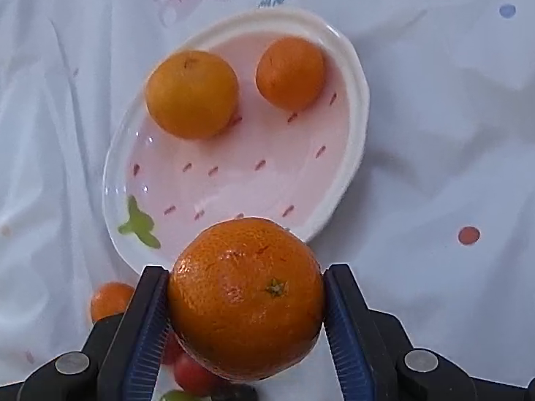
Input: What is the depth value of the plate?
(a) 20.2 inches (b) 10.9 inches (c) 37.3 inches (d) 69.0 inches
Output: b
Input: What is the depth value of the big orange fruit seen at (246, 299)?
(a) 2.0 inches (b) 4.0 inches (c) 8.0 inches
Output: b
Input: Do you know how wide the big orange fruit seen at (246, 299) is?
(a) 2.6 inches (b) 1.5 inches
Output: b
